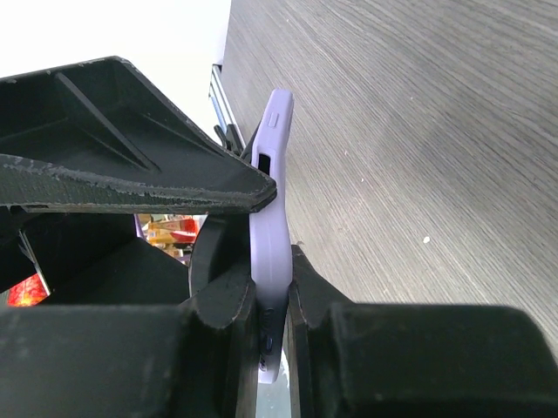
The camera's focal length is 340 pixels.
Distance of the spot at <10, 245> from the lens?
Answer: The depth is 144 millimeters.
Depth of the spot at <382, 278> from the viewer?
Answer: Its depth is about 268 millimeters.
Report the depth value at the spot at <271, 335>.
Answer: 103 millimeters, roughly.
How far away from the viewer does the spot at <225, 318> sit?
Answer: I'd say 69 millimeters.
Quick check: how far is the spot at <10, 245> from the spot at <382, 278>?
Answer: Approximately 234 millimeters.
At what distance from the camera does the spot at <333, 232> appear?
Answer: Estimated at 332 millimeters.
